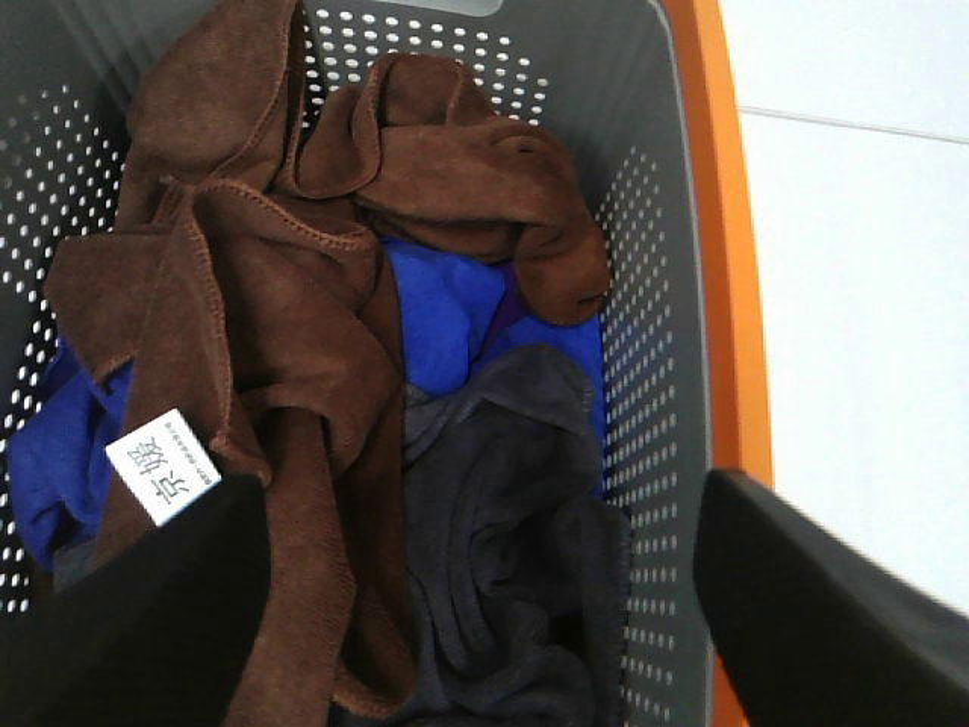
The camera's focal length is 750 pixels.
**Question:** If you had to nudge the small white label located at [164, 467] out of the gripper's reach, which direction, left or right, in the camera frame would you nudge it?
**Answer:** left

**Question:** From the wrist camera's view, if the gripper slides right, is it moving toward or away from the small white label located at [164, 467]?
**Answer:** away from

